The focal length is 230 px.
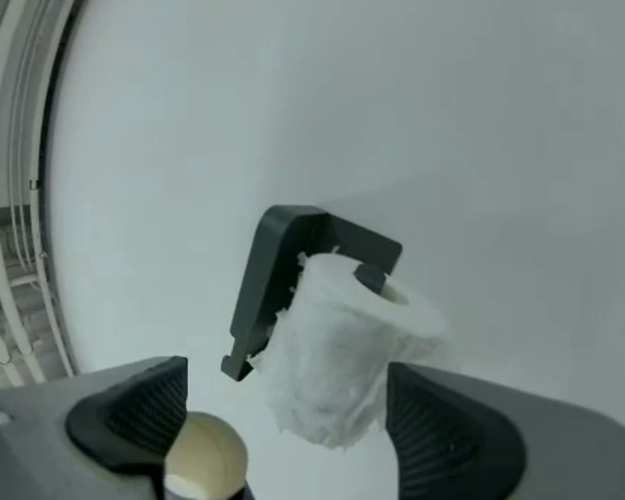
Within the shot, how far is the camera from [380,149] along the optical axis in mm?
213

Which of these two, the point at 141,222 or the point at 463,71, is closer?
the point at 463,71

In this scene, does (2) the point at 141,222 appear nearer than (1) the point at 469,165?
No

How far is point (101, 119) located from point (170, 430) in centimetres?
75.4

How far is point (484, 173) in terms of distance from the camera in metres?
0.18

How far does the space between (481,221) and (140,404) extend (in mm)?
263

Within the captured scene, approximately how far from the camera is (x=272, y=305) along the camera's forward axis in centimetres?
18.7

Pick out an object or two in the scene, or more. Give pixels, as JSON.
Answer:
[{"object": "roll", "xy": [344, 335]}]

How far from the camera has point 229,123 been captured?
0.887 feet

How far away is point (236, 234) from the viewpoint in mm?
296

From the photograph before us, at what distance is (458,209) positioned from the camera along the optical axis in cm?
19.8

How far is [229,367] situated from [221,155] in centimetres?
26.4

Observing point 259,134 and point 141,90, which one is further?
point 141,90

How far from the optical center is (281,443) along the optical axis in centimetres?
31.9

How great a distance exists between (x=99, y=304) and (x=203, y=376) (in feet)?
1.59

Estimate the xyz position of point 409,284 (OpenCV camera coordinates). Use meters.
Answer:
(0.099, 0.035, 0.224)

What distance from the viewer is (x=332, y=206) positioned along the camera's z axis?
241 millimetres

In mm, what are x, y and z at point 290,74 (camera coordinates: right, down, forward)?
(-21, -208, 229)
